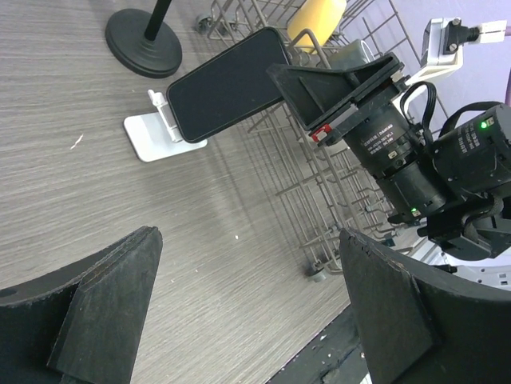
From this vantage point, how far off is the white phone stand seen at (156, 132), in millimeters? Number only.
428
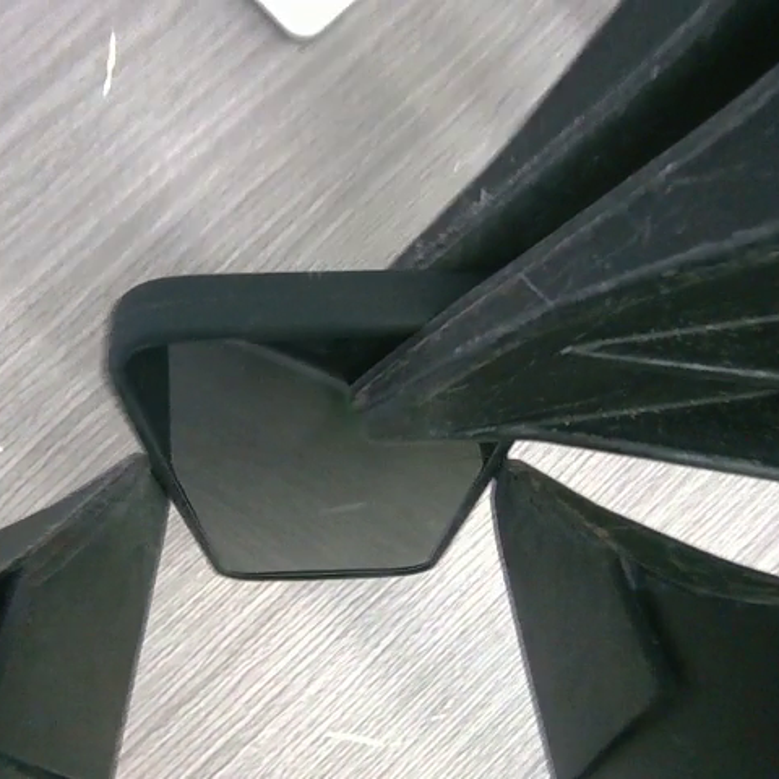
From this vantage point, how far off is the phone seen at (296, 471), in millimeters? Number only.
134
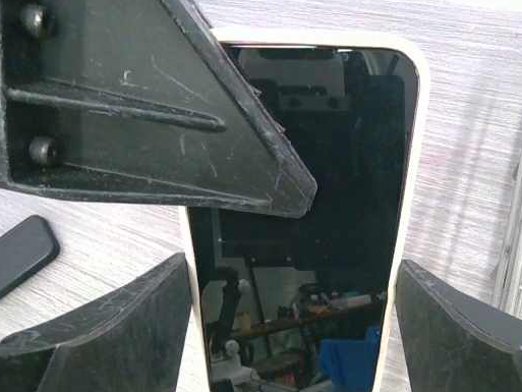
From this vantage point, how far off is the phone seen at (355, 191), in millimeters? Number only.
129
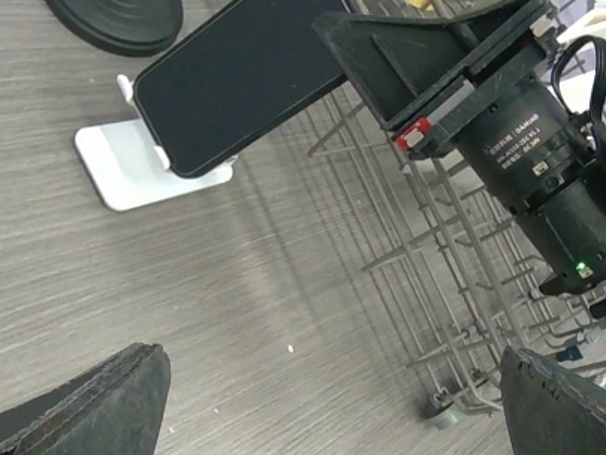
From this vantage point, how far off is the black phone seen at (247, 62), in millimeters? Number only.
369
